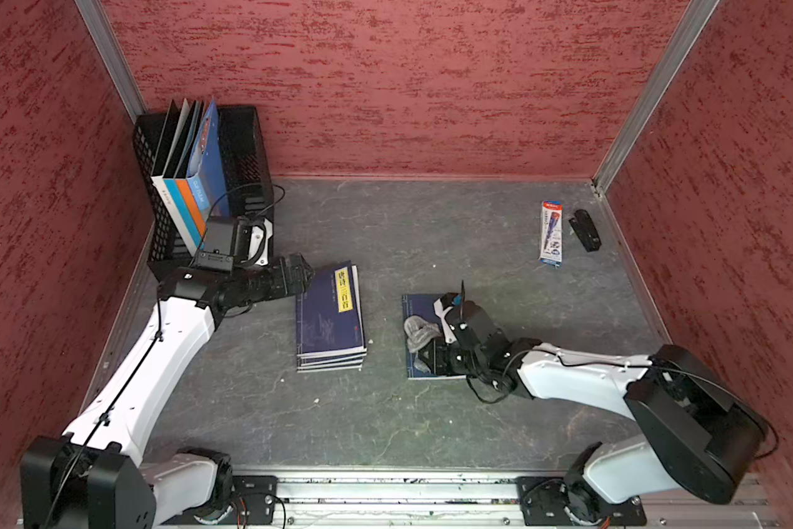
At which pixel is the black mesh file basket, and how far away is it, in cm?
(251, 178), 115.8 cm
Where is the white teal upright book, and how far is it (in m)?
(171, 180), 0.802 m
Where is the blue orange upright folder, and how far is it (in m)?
(208, 172), 0.836 m
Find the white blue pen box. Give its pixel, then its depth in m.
(550, 210), 1.156 m
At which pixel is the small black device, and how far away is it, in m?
(581, 223), 1.097 m
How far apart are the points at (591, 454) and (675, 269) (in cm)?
52.0
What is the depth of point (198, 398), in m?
0.868
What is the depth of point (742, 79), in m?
0.815
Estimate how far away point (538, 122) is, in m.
1.114
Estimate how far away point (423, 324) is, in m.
0.925
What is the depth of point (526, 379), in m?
0.630
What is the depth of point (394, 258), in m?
1.074
